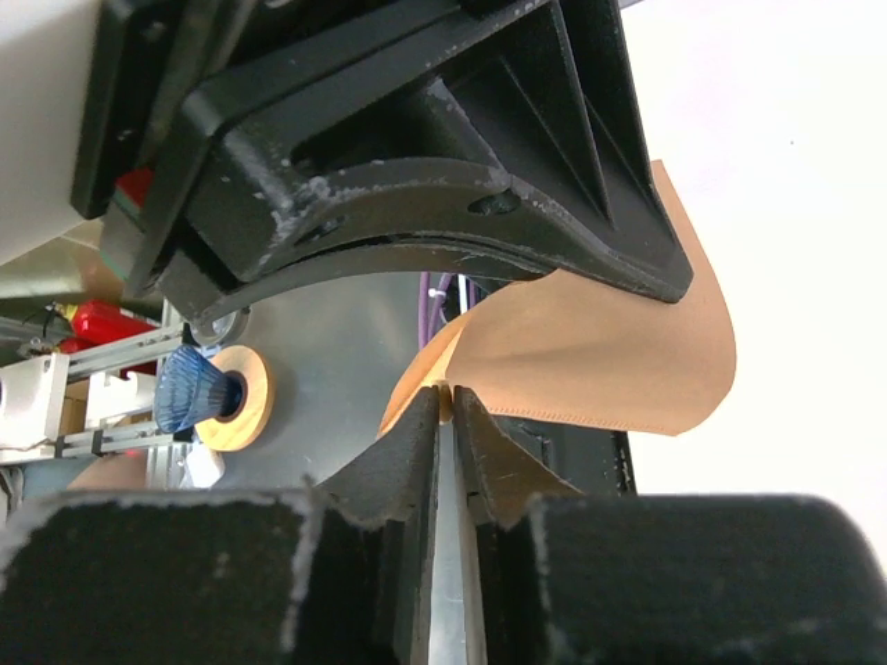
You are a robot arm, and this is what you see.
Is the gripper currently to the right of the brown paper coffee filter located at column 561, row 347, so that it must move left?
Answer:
No
